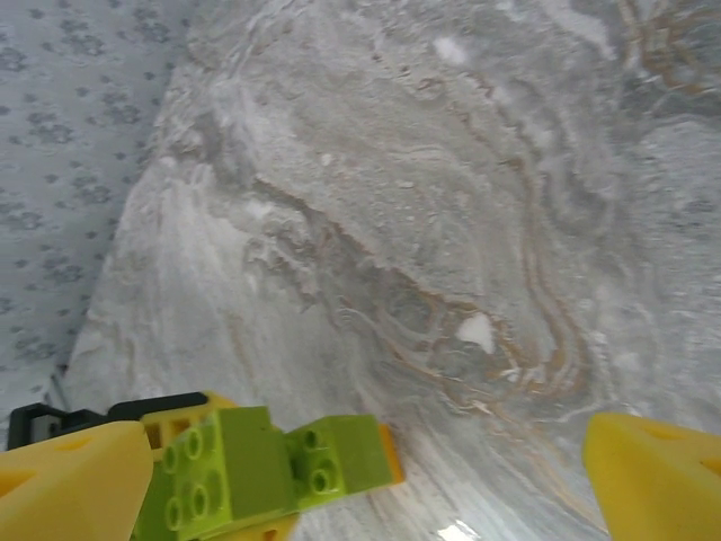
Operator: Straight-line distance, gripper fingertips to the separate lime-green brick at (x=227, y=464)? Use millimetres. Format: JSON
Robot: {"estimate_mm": 56}
